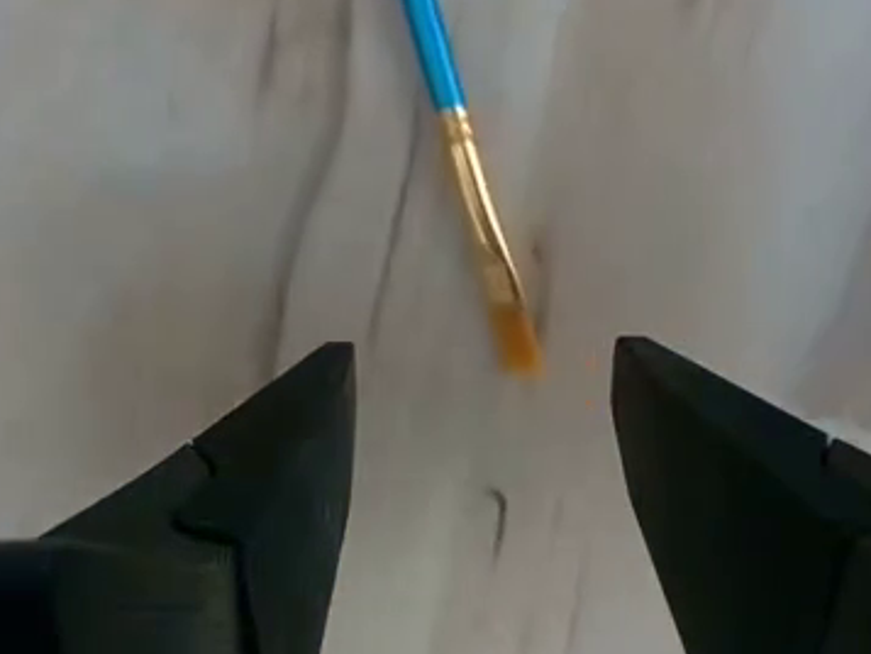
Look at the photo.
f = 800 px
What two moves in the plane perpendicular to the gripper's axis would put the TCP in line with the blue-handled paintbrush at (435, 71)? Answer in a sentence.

The offset is 0.9cm left and 3.8cm up.

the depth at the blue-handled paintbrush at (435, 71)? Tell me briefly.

12.4cm, roughly.

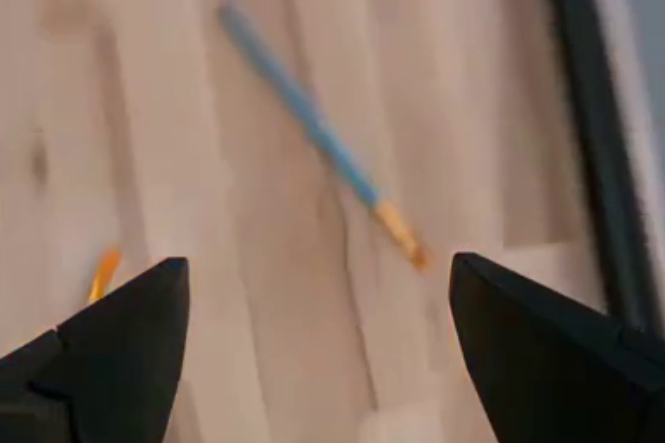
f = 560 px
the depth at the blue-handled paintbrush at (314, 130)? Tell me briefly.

29.4cm, roughly.

